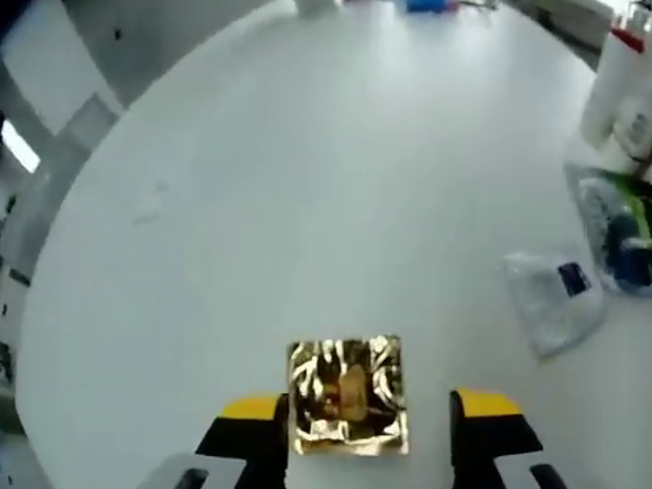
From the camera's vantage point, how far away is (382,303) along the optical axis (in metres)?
0.149

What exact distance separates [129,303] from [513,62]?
53.5cm

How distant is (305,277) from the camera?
17.0 centimetres

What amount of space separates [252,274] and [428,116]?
199mm

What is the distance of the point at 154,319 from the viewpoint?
0.189 metres

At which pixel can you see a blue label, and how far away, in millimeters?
(572,277), 120 millimeters

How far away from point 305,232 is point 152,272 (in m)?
0.148

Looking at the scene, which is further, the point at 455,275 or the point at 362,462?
the point at 455,275

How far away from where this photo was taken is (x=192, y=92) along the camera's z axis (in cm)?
44.4

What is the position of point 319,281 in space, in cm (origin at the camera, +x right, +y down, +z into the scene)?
(-0.4, 2.2, 16.6)

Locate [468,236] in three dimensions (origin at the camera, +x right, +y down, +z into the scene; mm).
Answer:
(87, -6, 155)

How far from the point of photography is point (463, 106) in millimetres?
220

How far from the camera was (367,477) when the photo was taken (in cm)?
10.3

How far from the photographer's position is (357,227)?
0.178 m

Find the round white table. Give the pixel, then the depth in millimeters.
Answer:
(268,189), 219 millimeters

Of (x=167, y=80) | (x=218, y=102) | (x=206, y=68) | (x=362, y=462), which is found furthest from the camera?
(x=167, y=80)

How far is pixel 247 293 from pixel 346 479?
12.8cm

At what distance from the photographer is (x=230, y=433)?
71 mm

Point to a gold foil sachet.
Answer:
(349,393)

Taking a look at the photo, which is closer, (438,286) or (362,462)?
(362,462)
